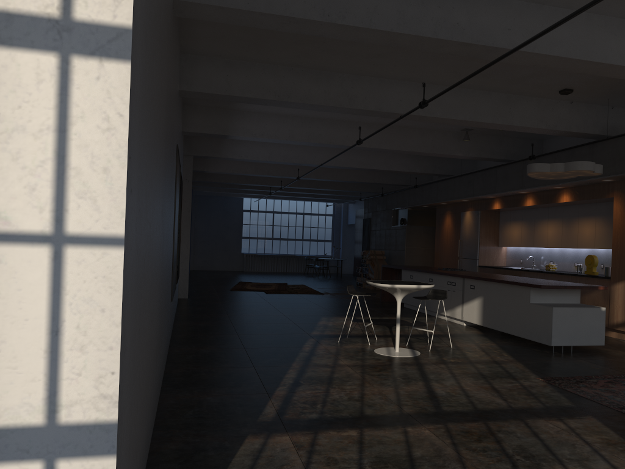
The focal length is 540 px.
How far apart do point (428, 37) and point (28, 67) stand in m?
4.23

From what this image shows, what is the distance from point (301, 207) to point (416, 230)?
11.0 metres

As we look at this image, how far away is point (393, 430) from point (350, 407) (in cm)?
66

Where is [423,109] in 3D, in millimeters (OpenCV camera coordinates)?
(1351, -2107, 8335)

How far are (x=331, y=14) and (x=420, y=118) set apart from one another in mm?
3823

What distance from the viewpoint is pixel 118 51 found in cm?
181

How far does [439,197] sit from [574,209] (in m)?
4.31

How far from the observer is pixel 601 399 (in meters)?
5.29

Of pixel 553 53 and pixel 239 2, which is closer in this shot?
pixel 239 2

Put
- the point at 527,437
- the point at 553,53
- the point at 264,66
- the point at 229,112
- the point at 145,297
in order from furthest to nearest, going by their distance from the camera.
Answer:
1. the point at 229,112
2. the point at 264,66
3. the point at 553,53
4. the point at 527,437
5. the point at 145,297

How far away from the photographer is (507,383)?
5.84 m

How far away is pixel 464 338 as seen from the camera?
8.75 m

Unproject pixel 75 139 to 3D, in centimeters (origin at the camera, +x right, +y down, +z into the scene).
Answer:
(-86, -35, 178)

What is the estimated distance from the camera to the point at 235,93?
7.60m

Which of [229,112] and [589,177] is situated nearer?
[589,177]

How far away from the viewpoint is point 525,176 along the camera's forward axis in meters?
11.1

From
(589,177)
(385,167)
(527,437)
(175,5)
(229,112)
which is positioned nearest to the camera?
(527,437)

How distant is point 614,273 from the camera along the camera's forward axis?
367 inches

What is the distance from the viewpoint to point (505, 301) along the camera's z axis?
880cm

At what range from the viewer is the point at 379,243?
64.0ft

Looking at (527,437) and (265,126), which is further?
(265,126)

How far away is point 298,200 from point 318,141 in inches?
578

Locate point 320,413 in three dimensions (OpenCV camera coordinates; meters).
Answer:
(-0.13, 1.41, 4.55)
